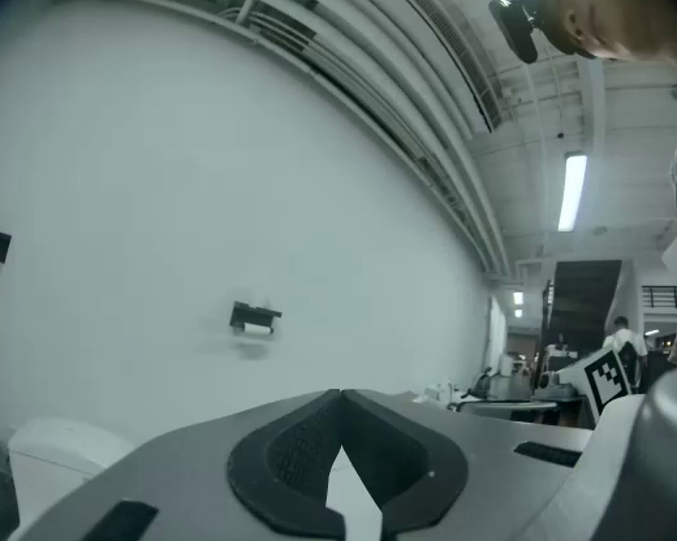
(1) Could you check which is nearer to the camera, pixel (444, 229) or pixel (367, 199)?
1: pixel (444, 229) 2: pixel (367, 199)
Solution: 2
(2) How big is the depth gap between pixel (478, 278) and pixel (302, 142)?
1: 1.19 metres 2: 2.30 metres 3: 4.45 metres 4: 8.59 metres
Solution: 2
(3) Which one's nearer, pixel (297, 147) or pixel (374, 138)?
1: pixel (297, 147) 2: pixel (374, 138)
Solution: 1
(4) What distance is there between pixel (302, 142) and pixel (478, 278)?
1: 7.02 metres 2: 13.13 metres 3: 24.55 metres 4: 3.76 metres
Solution: 4
(5) How long would a straight line from pixel (406, 125) to pixel (374, 138) be?
1: 0.28 metres 2: 0.47 metres
Solution: 1
(6) Looking at this photo, what's the depth of pixel (406, 125)?
1: 1.36 metres 2: 0.60 metres 3: 0.90 metres
Solution: 1
